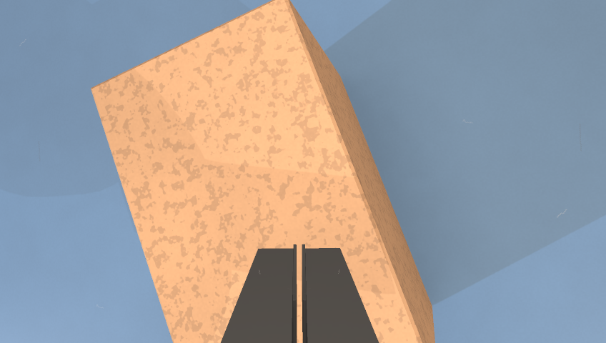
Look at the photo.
Prompt: Please compute the straight-line distance between point (346, 248) and the box at (254, 174).
Response: 3.0 cm

Prompt: Please compute the straight-line distance between point (306, 5) and point (48, 50).
Response: 13.2 cm

Prompt: Please compute the straight-line distance between point (146, 26) and point (43, 300).
Response: 14.1 cm

Prompt: Please compute the straight-line distance between point (601, 304) and point (53, 254).
Response: 24.0 cm

Prompt: Give me the range from the camera to the box at (254, 174).
Response: 13.1 cm

Prompt: Work out how far point (306, 5) is from the camera's viewpoint.
Response: 22.7 cm

Prompt: At what distance from the camera does point (53, 254) appear?
Response: 24.9 cm

Prompt: Need to know the nearer one: point (48, 50) or point (346, 248).
Response: point (346, 248)

